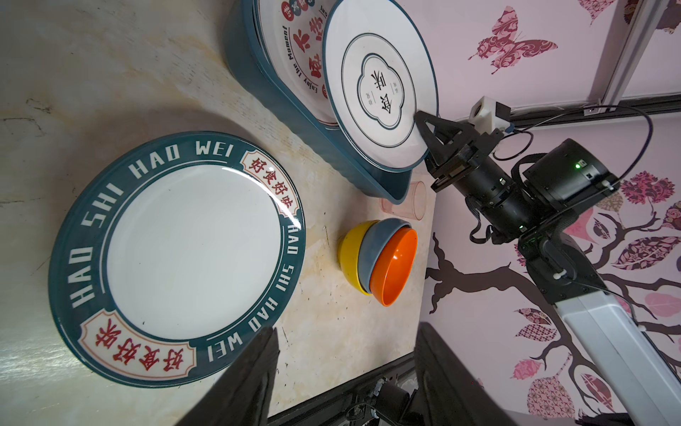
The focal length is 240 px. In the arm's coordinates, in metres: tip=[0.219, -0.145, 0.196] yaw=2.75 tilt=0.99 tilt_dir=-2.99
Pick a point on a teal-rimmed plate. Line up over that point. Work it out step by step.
Teal-rimmed plate: at (176, 263)
Spot straight below the gripper: (173, 264)
Offset right in the image ~ 0.001 m
Offset up in the image ~ 0.000 m
Image right, in the arm's axes = (cos(yaw), sin(yaw)) = (cos(2.75), sin(2.75)) = (-0.924, 0.382)
Image up, in the arm's axes = (-sin(yaw), cos(yaw)) = (-0.382, -0.924)
Move = offset right * image right + offset up * image up = 0.001 * (-0.924, 0.382) + 0.000 * (-0.382, -0.924) = (-0.001, 0.000) m
New position = tip + move = (0.219, -0.145) + (-0.001, 0.000) = (0.218, -0.145) m
Length of the move = sqrt((-0.001)**2 + 0.000**2) = 0.001 m
Lined up already (within 0.02 m)? 0.001 < 0.02, so yes
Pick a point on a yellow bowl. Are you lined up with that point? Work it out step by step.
Yellow bowl: at (348, 250)
Spot straight below the gripper: (173, 264)
Offset right in the image ~ 0.215 m
Offset up in the image ~ -0.020 m, ignoring height (the point only appears above the landing spot because of the viewpoint)
Image right, in the arm's axes = (cos(yaw), sin(yaw)) = (cos(2.75), sin(2.75)) = (-0.924, 0.382)
Image up, in the arm's axes = (-sin(yaw), cos(yaw)) = (-0.382, -0.924)
Move = offset right * image right + offset up * image up = 0.215 * (-0.924, 0.382) + (-0.020) * (-0.382, -0.924) = (-0.191, 0.101) m
New position = tip + move = (0.219, -0.145) + (-0.191, 0.101) = (0.028, -0.044) m
Length of the move = sqrt((-0.191)**2 + 0.101**2) = 0.216 m
Lined up (within 0.02 m)? 0.216 >= 0.02, so no
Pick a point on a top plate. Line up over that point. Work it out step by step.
Top plate: at (377, 59)
Spot straight below the gripper: (173, 264)
Offset right in the image ~ 0.194 m
Offset up in the image ~ 0.215 m
Image right, in the arm's axes = (cos(yaw), sin(yaw)) = (cos(2.75), sin(2.75)) = (-0.924, 0.382)
Image up, in the arm's axes = (-sin(yaw), cos(yaw)) = (-0.382, -0.924)
Move = offset right * image right + offset up * image up = 0.194 * (-0.924, 0.382) + 0.215 * (-0.382, -0.924) = (-0.261, -0.125) m
New position = tip + move = (0.219, -0.145) + (-0.261, -0.125) = (-0.042, -0.270) m
Length of the move = sqrt((-0.261)**2 + (-0.125)**2) = 0.289 m
Lined up already (within 0.02 m)? 0.289 >= 0.02, so no
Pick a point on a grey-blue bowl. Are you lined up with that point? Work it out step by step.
Grey-blue bowl: at (379, 234)
Spot straight below the gripper: (173, 264)
Offset right in the image ~ 0.221 m
Offset up in the image ~ 0.006 m
Image right, in the arm's axes = (cos(yaw), sin(yaw)) = (cos(2.75), sin(2.75)) = (-0.924, 0.382)
Image up, in the arm's axes = (-sin(yaw), cos(yaw)) = (-0.382, -0.924)
Move = offset right * image right + offset up * image up = 0.221 * (-0.924, 0.382) + 0.006 * (-0.382, -0.924) = (-0.206, 0.079) m
New position = tip + move = (0.219, -0.145) + (-0.206, 0.079) = (0.013, -0.066) m
Length of the move = sqrt((-0.206)**2 + 0.079**2) = 0.221 m
Lined up (within 0.02 m)? 0.221 >= 0.02, so no
